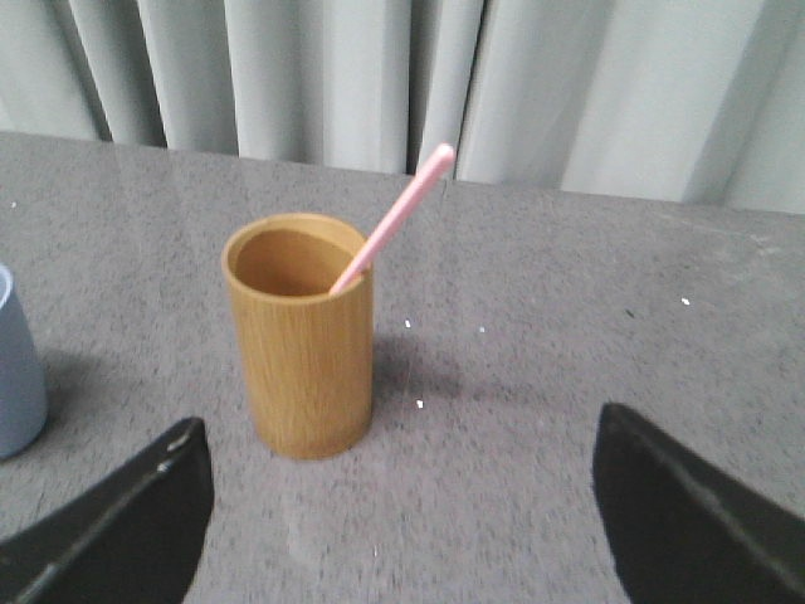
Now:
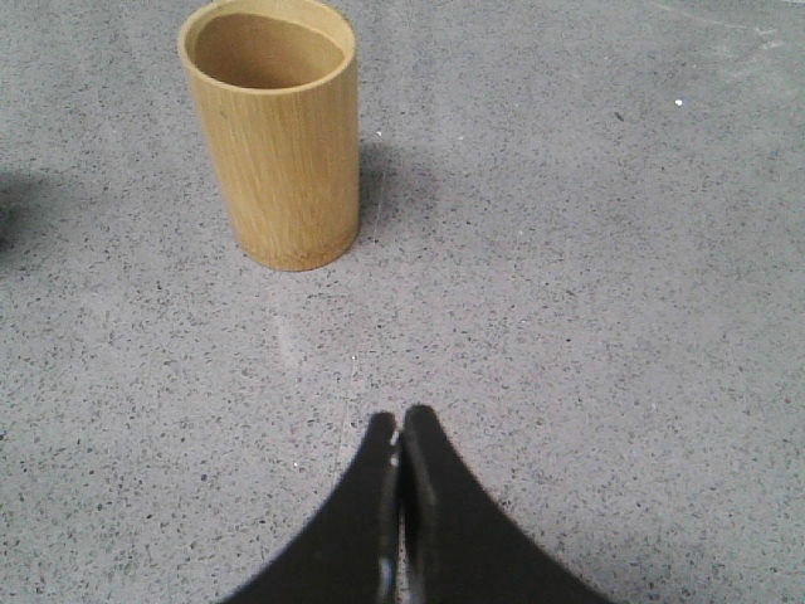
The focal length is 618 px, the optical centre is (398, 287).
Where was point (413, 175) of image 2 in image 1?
[438, 363]
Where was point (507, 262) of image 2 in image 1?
[529, 453]
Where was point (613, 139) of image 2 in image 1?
[625, 334]
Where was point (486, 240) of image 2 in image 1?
[507, 430]
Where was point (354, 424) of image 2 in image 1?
out of view
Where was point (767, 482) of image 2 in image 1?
out of view
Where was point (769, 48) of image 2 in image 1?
[766, 253]
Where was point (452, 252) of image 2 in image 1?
[475, 440]
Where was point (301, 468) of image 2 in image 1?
out of view
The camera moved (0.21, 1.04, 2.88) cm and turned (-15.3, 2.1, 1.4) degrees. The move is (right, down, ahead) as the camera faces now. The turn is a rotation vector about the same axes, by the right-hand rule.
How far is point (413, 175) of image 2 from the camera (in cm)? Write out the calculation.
Match in image 1: (438, 363)
Lens distortion: small
With the camera's turn undone = (438, 363) rotated by (15.3, -2.1, -1.4) degrees = (415, 196)
Shift in y = 196 − 175 = 21 px
Pixels from centre = 196 − 287 = -91 px
Depth = (focal length × move down − pixels from centre × move ahead) / shift = (618 × 1.04 − (-91) × 2.88) / 21 = (642.72 − (-262.08)) / 21 = 904.8 / 21 = 43.1 cm
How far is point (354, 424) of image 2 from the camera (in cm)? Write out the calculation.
Match in image 1: out of view, so can't triangulate
Depth ≈ 31.8 cm
